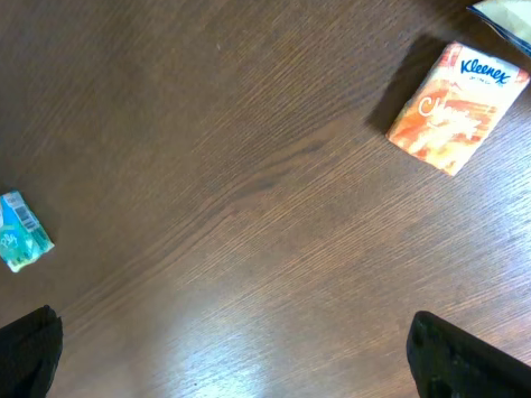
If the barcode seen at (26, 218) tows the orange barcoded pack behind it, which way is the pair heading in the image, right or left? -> Left.
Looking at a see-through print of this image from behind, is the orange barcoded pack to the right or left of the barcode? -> Left.
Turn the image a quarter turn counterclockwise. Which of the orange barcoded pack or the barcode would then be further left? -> The orange barcoded pack.
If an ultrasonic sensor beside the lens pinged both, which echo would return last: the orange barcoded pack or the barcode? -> The barcode.
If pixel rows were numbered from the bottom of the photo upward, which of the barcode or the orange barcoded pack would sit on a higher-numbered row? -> The orange barcoded pack.
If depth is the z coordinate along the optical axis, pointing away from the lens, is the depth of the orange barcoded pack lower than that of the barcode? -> Yes.
